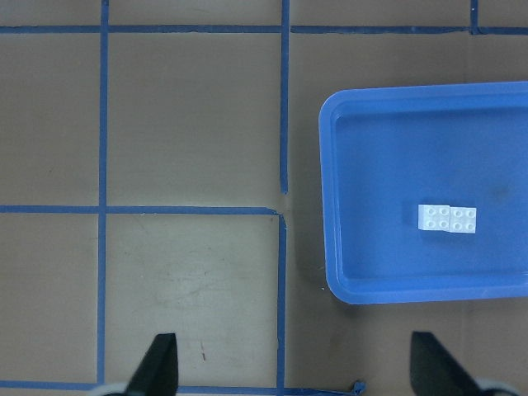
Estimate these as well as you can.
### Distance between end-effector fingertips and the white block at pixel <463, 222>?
39.8 centimetres

